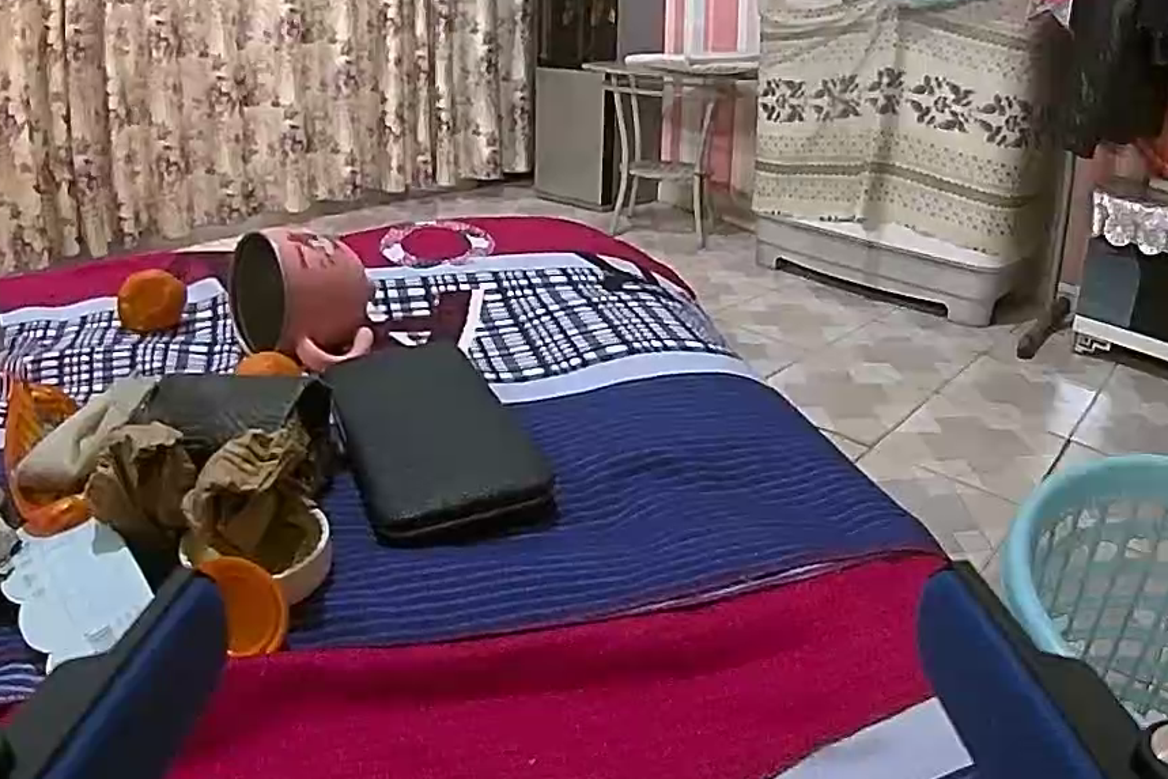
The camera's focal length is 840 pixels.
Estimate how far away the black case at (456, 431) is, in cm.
39.5
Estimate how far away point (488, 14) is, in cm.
297.9
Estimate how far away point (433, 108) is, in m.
2.987
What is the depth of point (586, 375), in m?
0.464
